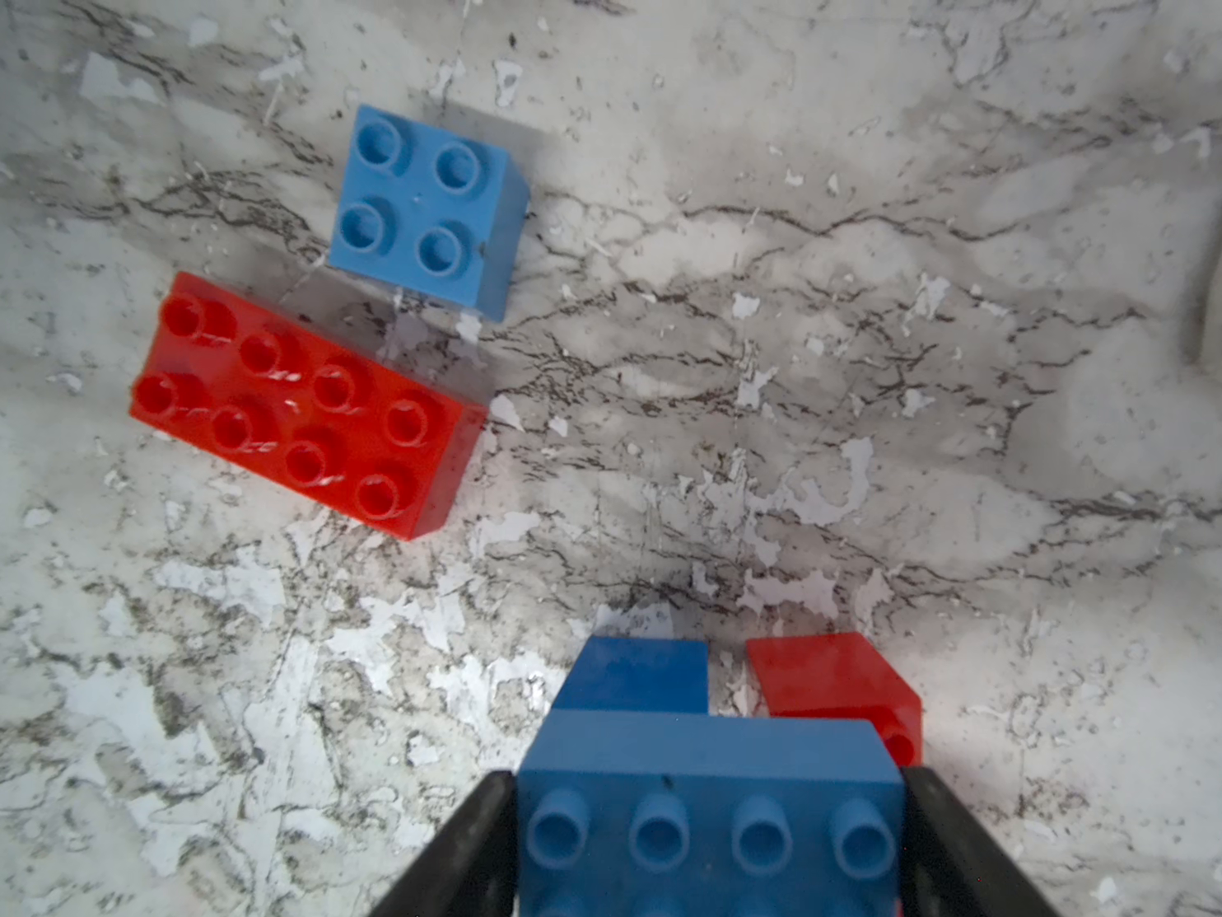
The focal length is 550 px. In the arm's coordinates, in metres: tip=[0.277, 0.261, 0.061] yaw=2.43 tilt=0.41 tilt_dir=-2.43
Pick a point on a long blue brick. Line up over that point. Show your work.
Long blue brick: pixel (632, 674)
Going straight down, the gripper lands at: (698, 807)
Offset right in the image ~ -0.013 m
Offset up in the image ~ 0.012 m
Image right, in the arm's axes = (cos(yaw), sin(yaw)) = (cos(2.43), sin(2.43)) = (-0.757, 0.653)
Image up, in the arm's axes = (-sin(yaw), cos(yaw)) = (-0.653, -0.757)
Move = offset right * image right + offset up * image up = -0.013 * (-0.757, 0.653) + 0.012 * (-0.653, -0.757) = (0.002, -0.018) m
Target = tip + move = (0.277, 0.261) + (0.002, -0.018) = (0.279, 0.243) m
Distance to move = sqrt(0.002**2 + (-0.018)**2) = 0.018 m
Lined up to begin with (within 0.02 m)? 0.018 < 0.02, so yes
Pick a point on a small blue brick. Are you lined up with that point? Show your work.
Small blue brick: pixel (435, 197)
Going straight down, the gripper lands at: (698, 807)
Offset right in the image ~ -0.054 m
Offset up in the image ~ 0.108 m
Image right, in the arm's axes = (cos(yaw), sin(yaw)) = (cos(2.43), sin(2.43)) = (-0.757, 0.653)
Image up, in the arm's axes = (-sin(yaw), cos(yaw)) = (-0.653, -0.757)
Move = offset right * image right + offset up * image up = -0.054 * (-0.757, 0.653) + 0.108 * (-0.653, -0.757) = (-0.030, -0.117) m
Target = tip + move = (0.277, 0.261) + (-0.030, -0.117) = (0.247, 0.144) m
Distance to move = sqrt((-0.030)**2 + (-0.117)**2) = 0.121 m
Lined up (within 0.02 m)? 0.121 >= 0.02, so no
